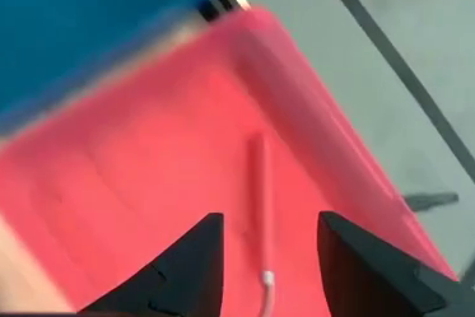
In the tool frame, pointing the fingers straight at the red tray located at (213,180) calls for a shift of 27 mm left and 59 mm down.
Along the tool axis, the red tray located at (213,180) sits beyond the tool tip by 165 mm.
